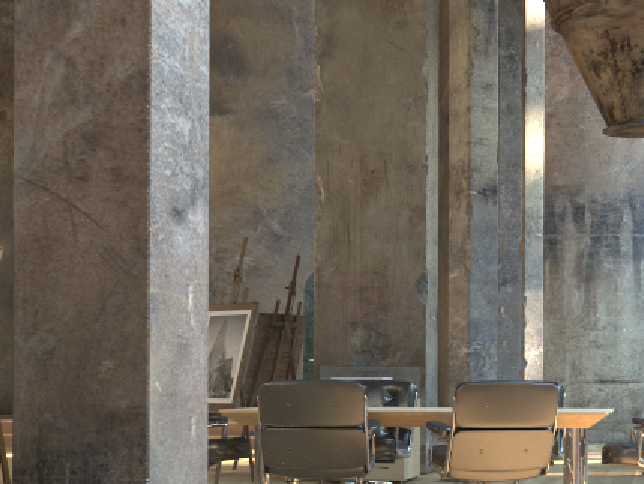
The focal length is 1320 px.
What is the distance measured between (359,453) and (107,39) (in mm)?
2953

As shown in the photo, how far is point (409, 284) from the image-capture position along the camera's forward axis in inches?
491

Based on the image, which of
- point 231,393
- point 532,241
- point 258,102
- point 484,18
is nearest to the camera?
point 231,393

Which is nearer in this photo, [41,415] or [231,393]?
[41,415]

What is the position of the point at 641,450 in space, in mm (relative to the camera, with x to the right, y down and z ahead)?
(1938, 1256, 7798)

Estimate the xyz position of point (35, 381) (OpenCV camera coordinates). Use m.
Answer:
(-1.21, 0.60, 5.75)

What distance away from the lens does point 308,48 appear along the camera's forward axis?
20268mm

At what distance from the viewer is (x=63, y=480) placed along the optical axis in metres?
5.67

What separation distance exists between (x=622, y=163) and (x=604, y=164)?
26 centimetres

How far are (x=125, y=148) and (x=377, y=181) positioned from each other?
277 inches

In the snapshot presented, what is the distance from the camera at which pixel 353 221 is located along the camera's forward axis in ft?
41.6

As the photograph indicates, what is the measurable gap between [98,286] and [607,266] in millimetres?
13578

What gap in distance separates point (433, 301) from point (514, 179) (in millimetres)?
1634

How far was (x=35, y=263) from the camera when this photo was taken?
5.80 m

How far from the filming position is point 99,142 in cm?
578

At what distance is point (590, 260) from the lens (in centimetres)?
1841

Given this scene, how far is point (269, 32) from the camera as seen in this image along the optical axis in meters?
20.2

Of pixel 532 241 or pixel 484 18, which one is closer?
pixel 484 18

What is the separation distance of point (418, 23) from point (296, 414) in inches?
238

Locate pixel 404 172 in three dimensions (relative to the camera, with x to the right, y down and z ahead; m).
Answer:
(0.79, -0.65, 12.58)

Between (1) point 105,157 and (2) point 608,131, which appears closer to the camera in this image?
(1) point 105,157

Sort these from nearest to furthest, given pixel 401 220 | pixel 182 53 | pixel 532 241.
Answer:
pixel 182 53
pixel 401 220
pixel 532 241

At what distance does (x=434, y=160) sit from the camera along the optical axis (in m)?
12.9
